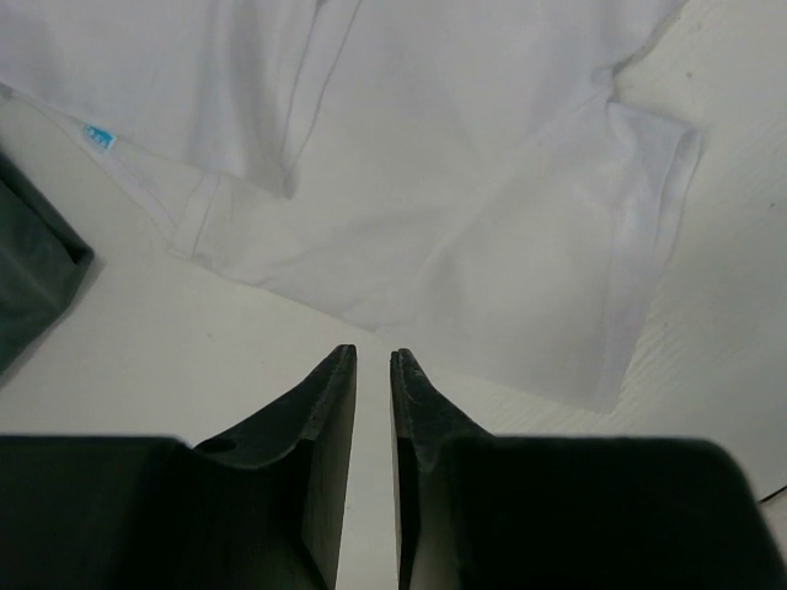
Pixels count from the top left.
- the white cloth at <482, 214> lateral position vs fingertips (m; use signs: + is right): +0.056
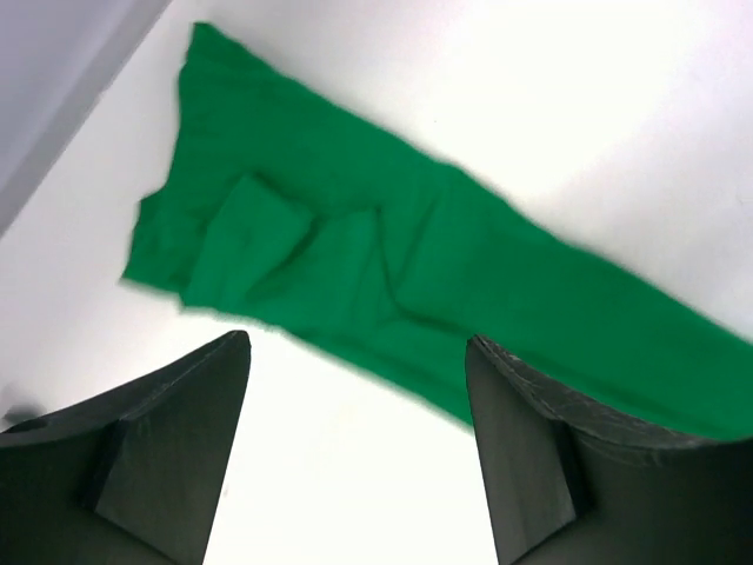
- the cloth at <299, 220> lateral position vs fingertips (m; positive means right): -0.049
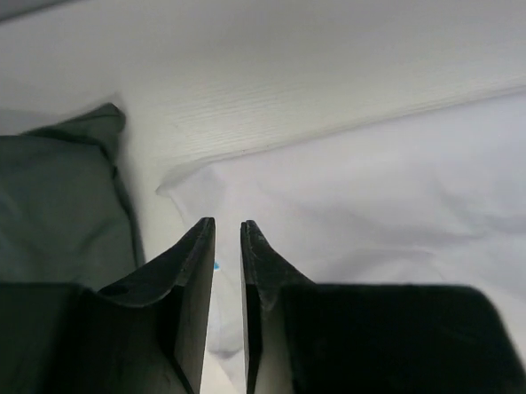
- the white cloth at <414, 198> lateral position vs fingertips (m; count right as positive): +0.161
